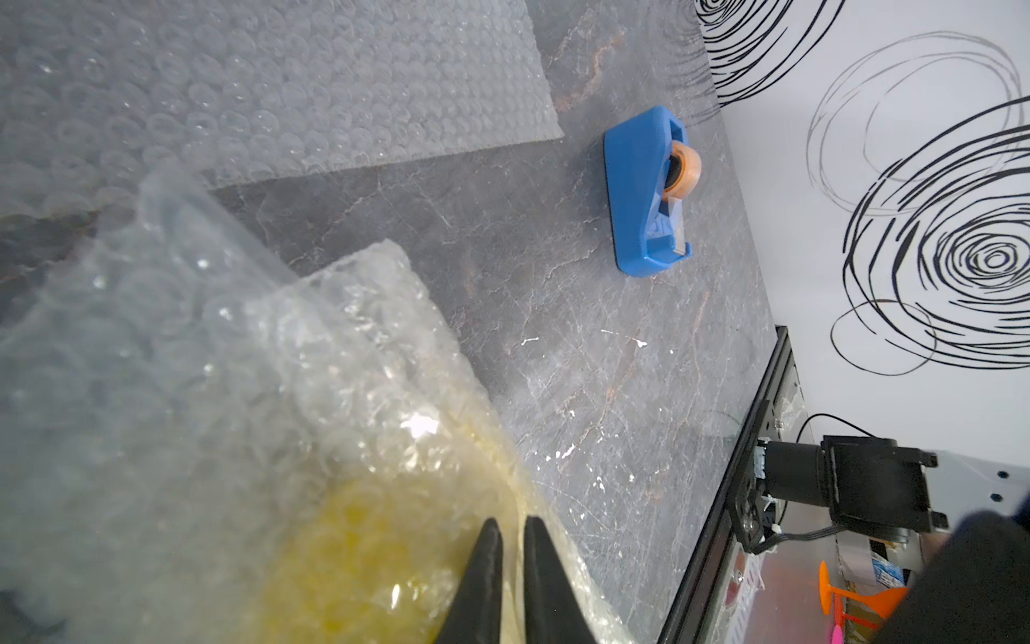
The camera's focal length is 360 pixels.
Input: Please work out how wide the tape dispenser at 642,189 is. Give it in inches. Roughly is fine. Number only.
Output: 3
